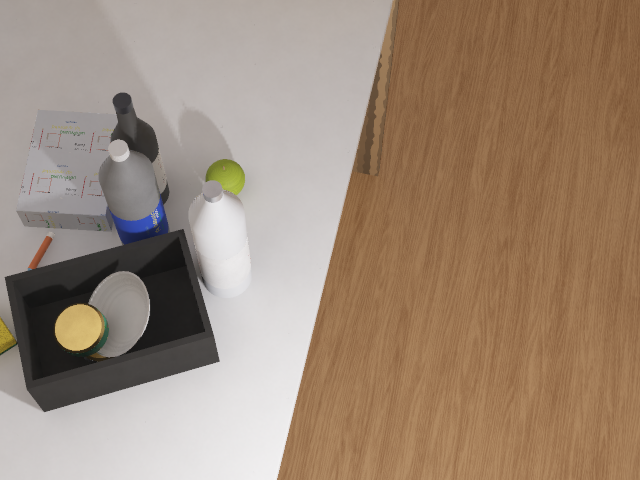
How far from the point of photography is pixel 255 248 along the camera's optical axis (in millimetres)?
1874

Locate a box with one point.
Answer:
(66, 172)

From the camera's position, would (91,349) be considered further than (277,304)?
No

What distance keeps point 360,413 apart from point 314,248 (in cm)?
76.8

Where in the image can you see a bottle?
[132,194]

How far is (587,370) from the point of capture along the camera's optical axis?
2.574 meters

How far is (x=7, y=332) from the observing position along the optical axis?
176.9 cm

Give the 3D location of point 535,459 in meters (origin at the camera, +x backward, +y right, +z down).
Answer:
(-2.475, 0.507, 0.517)

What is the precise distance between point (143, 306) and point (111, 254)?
0.331ft

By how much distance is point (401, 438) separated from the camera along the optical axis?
8.185ft

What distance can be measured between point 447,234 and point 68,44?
1125mm

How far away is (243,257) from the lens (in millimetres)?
1729

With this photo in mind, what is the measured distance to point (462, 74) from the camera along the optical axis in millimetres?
2960

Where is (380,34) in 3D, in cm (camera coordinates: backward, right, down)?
(-208.5, 12.0, -40.7)

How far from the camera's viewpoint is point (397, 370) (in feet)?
8.431

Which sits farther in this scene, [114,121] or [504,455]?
[504,455]

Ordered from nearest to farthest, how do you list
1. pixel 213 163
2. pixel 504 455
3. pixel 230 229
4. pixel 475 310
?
pixel 230 229 → pixel 213 163 → pixel 504 455 → pixel 475 310

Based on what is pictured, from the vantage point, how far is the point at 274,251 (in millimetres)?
1871

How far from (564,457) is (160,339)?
114.3 cm
